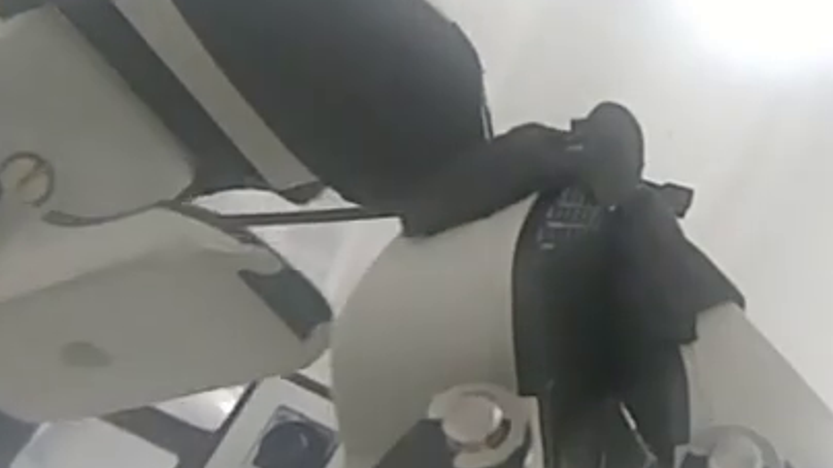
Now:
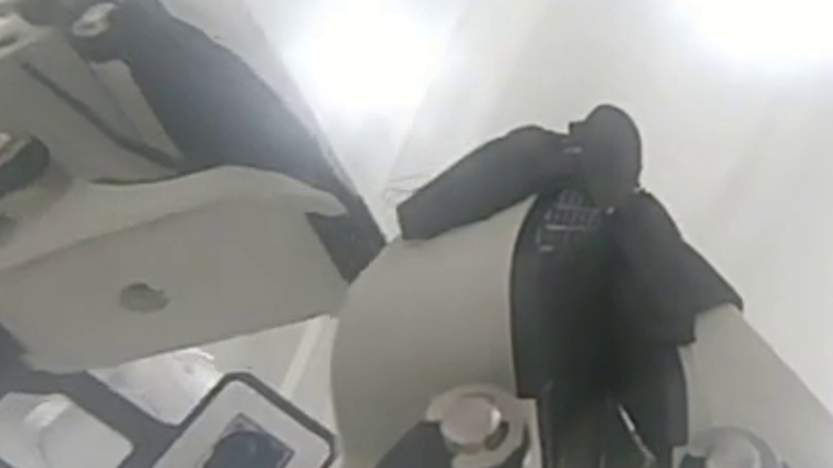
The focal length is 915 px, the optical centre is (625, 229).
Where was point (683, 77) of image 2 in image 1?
[684, 76]
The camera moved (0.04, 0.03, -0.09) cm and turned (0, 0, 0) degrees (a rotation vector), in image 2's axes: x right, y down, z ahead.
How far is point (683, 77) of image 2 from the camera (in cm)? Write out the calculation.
In image 1: (684, 76)
Lens distortion: small
Without the rotation = (684, 76) rotated by (0, 0, 0) degrees = (684, 76)
Shift in x = 684 − 683 = 1 px, too small to triangulate
Depth ≈ 456.2 cm
